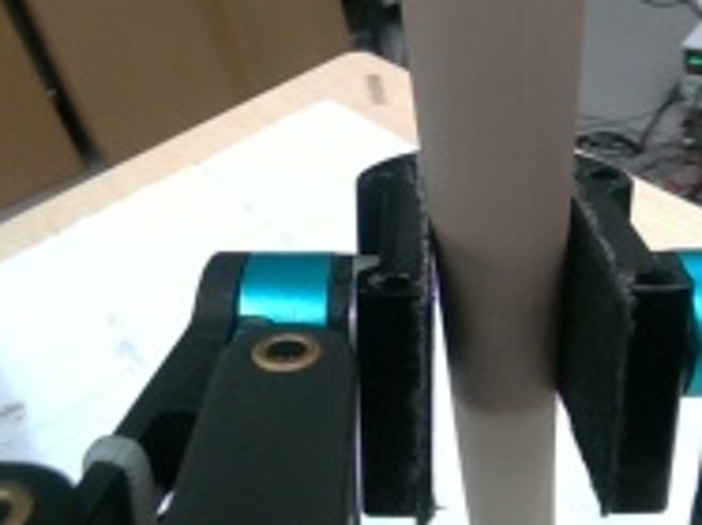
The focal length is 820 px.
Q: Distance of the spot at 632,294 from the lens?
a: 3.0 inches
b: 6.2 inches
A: a: 3.0 inches
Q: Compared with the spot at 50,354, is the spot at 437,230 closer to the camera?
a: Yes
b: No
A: a: Yes
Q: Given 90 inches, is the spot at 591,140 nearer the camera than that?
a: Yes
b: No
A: a: Yes
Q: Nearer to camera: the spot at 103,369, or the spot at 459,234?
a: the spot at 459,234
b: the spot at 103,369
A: a: the spot at 459,234
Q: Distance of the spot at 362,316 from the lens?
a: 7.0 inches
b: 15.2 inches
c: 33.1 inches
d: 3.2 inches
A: d: 3.2 inches
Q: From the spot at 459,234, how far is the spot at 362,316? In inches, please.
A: 0.6 inches
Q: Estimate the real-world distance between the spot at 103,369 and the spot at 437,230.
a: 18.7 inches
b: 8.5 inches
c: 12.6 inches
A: a: 18.7 inches
